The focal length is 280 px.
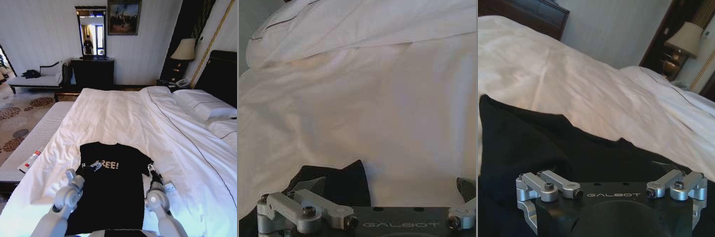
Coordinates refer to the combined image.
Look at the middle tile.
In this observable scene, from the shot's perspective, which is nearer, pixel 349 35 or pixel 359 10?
pixel 359 10

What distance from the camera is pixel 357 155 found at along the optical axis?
288mm

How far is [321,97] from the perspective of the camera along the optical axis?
1.529 ft

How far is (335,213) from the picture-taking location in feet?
0.405

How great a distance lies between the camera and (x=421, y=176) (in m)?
0.227

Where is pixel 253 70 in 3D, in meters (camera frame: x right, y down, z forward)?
(-0.442, -0.208, 1.225)

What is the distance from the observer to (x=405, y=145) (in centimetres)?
26.0

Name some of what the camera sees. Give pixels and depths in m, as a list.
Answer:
- white duvet [473,89]: 0.253 m
- sleeve [339,177]: 0.251 m

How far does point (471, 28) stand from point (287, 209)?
0.270 m

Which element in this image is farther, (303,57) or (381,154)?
(303,57)

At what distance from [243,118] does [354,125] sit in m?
0.365

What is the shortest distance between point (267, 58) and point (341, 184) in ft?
2.712

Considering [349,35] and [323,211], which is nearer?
[323,211]

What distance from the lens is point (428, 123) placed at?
0.262 meters

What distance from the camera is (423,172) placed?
229 millimetres

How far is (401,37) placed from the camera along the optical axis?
0.398 meters

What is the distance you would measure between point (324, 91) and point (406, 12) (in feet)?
0.629

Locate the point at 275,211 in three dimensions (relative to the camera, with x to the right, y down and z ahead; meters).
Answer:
(-0.042, 0.048, 0.148)
